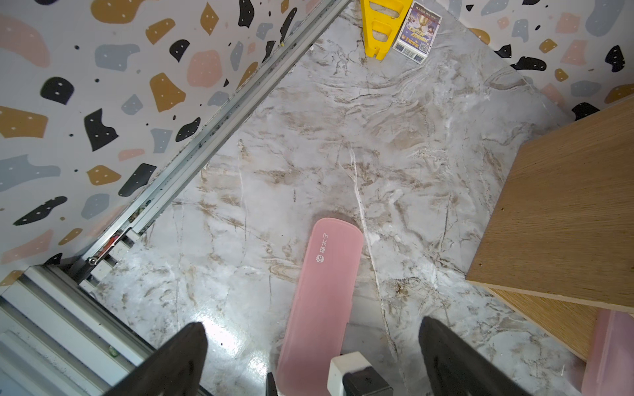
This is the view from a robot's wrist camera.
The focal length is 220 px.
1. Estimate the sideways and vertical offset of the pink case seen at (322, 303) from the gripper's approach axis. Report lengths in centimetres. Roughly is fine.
Right 1cm; down 16cm.
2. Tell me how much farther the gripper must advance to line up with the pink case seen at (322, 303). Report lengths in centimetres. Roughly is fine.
15cm.
